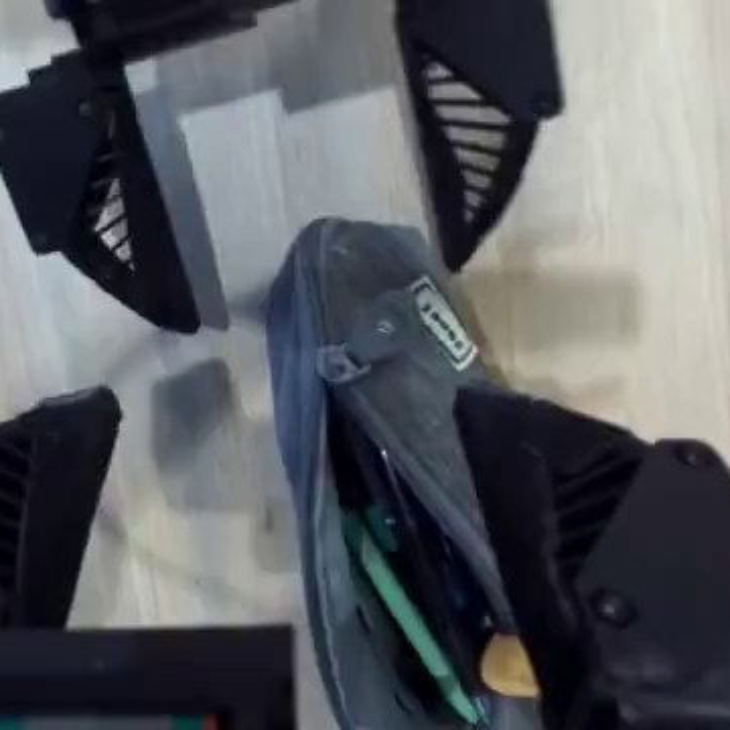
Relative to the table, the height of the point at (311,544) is 9.4cm.
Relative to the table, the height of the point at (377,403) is 8.9cm.
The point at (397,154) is 0.0cm above the table.
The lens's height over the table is 33.5cm.
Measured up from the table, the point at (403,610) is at 3.2cm.
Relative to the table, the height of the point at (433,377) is 6.7cm.
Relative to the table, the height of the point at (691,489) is 19.6cm.
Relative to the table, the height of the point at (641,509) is 20.2cm.
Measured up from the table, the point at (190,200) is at 0.0cm.
